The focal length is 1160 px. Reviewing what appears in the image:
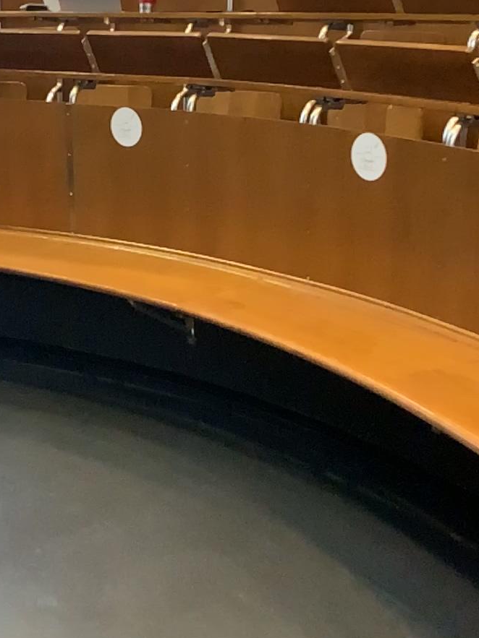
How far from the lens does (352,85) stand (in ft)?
11.5

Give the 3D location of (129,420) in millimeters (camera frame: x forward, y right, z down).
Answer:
(3853, -362, 336)

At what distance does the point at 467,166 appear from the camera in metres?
3.04

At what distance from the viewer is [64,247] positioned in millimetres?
4052

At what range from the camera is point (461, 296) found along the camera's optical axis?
10.3 feet

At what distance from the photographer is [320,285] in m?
3.57

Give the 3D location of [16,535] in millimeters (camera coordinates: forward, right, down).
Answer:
(3118, -595, 573)

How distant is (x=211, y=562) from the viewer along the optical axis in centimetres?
298

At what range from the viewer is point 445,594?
9.24ft

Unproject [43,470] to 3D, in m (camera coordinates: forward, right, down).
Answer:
(3.50, -0.59, 0.45)

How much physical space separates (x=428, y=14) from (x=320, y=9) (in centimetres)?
57

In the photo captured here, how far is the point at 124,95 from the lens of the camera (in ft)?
13.2

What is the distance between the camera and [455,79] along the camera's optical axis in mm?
3228
